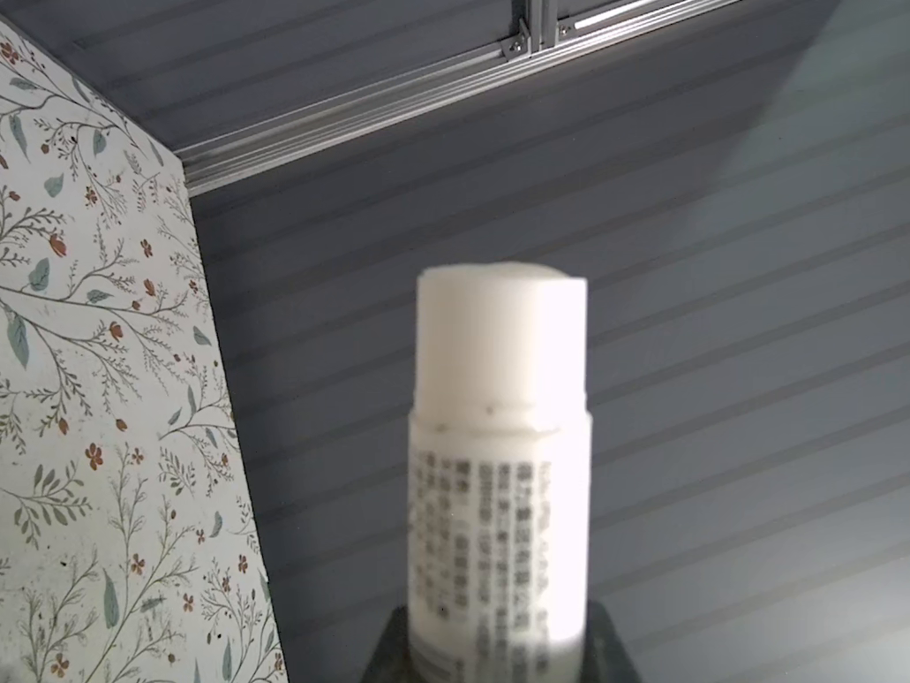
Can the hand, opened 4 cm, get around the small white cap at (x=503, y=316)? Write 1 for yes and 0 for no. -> 1
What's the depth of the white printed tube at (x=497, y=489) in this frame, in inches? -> It's about 2.9 in away.
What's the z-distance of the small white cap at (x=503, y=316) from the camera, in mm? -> It's roughly 73 mm from the lens.
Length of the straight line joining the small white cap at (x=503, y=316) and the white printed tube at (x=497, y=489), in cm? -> ~2.0 cm
